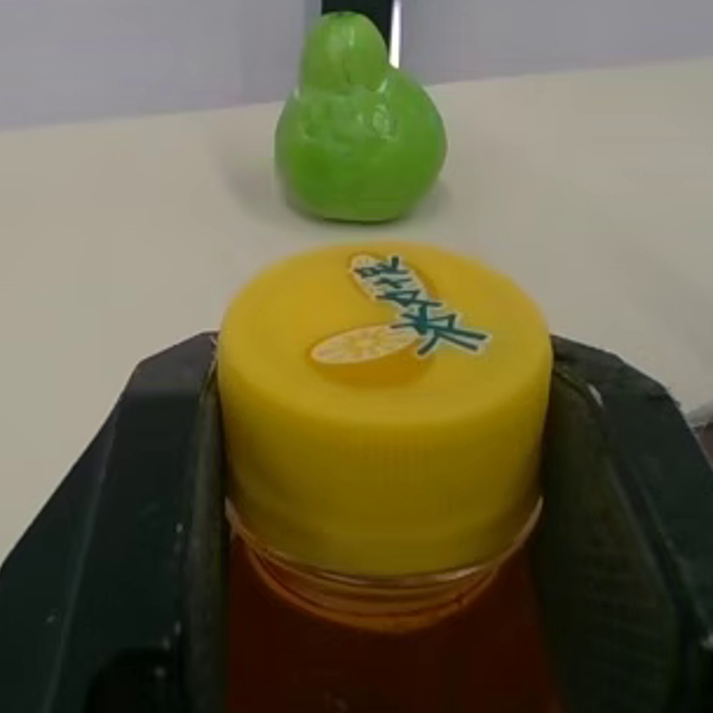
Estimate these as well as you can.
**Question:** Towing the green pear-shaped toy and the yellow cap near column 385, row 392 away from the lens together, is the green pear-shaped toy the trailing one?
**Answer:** No.

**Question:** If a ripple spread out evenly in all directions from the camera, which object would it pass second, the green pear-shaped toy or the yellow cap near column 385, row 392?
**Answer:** The green pear-shaped toy.

